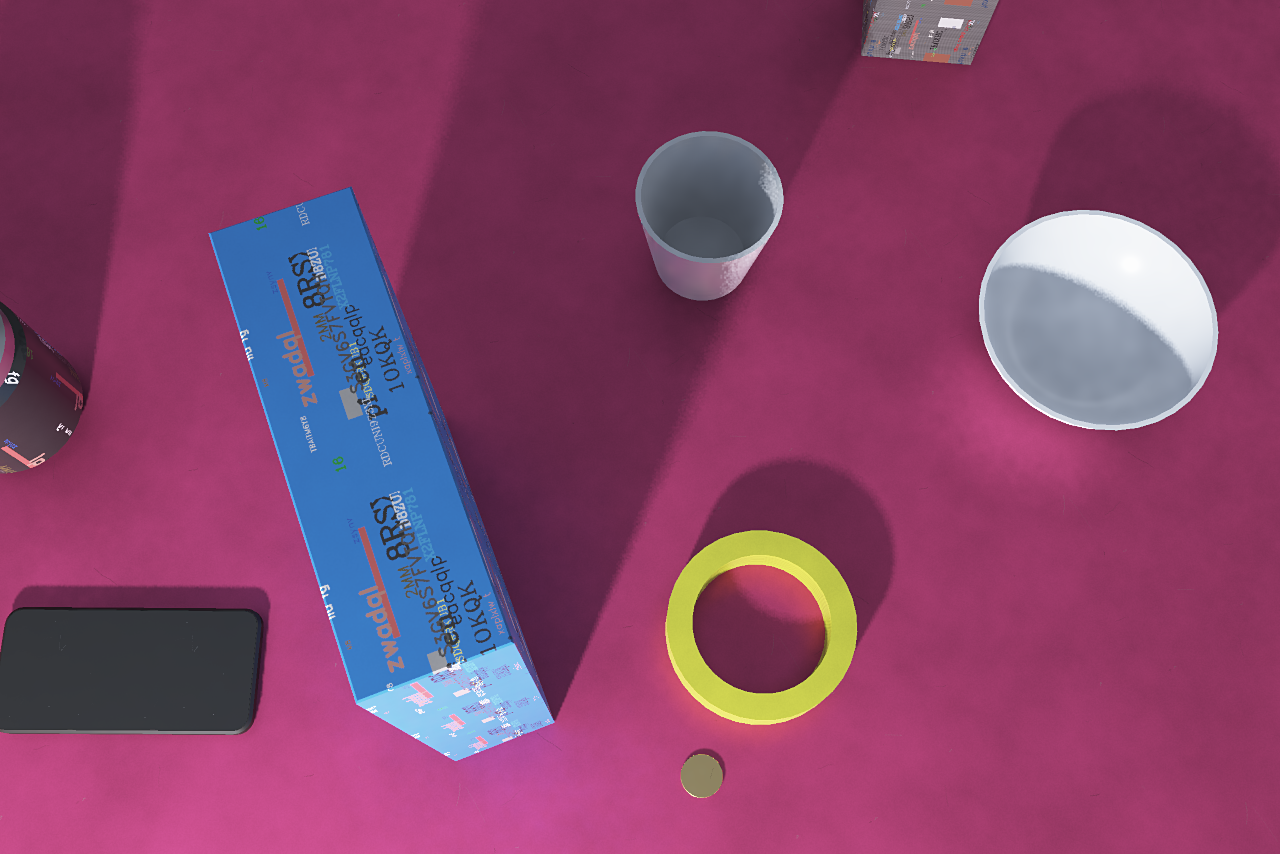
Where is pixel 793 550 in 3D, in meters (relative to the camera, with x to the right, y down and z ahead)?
(0.085, 0.068, 0.717)

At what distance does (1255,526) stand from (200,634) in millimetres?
603

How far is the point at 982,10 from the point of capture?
2.598 ft

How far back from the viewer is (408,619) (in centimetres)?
45.0

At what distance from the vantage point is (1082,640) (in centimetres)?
72.8

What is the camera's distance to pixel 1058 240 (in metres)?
0.78

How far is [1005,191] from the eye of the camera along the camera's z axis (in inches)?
32.16

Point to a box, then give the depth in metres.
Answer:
(377, 481), 0.466 metres

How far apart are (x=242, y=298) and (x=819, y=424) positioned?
38.2 centimetres

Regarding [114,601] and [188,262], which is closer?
[114,601]

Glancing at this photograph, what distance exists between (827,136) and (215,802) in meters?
0.54

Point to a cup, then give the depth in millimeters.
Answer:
[707,211], 799 millimeters

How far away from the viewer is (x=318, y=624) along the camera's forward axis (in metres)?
0.72

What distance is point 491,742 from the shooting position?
0.69 m

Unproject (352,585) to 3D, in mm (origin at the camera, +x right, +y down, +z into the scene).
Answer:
(-101, 56, 453)

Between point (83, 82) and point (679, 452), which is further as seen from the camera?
point (83, 82)

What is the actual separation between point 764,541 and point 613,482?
97 millimetres

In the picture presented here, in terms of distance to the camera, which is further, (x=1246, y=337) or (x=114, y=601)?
(x=1246, y=337)

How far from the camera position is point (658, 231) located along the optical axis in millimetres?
785
